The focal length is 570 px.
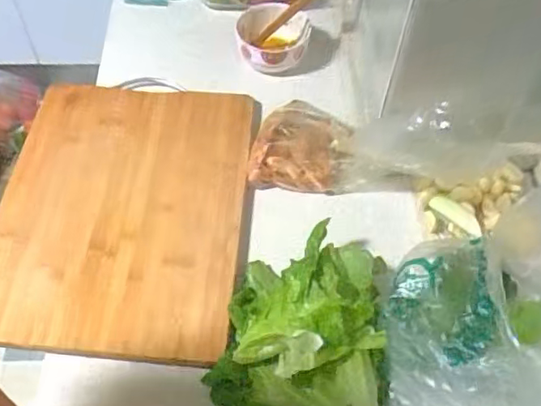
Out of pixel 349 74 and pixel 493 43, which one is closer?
pixel 493 43

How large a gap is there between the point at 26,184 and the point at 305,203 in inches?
13.91

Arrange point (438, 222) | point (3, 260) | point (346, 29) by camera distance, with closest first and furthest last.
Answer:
point (3, 260)
point (438, 222)
point (346, 29)

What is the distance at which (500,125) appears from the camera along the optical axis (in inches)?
28.37

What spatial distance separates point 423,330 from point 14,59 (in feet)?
5.59

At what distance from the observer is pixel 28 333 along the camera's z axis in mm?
585

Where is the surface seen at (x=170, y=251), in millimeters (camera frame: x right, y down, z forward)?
(-115, 56, 644)

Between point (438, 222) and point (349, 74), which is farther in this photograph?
point (349, 74)

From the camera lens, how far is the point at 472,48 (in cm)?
63.8

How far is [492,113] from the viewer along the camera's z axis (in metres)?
0.71

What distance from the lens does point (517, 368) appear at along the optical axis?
552 millimetres

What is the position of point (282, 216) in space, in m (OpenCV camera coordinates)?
(0.014, 0.017, 0.697)

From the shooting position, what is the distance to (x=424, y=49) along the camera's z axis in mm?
635

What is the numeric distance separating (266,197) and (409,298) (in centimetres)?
23.6

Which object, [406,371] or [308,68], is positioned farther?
[308,68]

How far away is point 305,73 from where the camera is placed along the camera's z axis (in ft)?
2.89

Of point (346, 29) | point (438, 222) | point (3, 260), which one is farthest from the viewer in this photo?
point (346, 29)

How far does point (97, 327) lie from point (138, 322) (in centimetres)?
4.4

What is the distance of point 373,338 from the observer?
566 mm

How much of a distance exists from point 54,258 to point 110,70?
562mm

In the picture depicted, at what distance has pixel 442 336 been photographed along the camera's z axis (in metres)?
0.51

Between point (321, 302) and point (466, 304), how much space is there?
0.456 feet

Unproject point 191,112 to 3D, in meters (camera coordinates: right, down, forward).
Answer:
(-0.110, -0.125, 0.788)
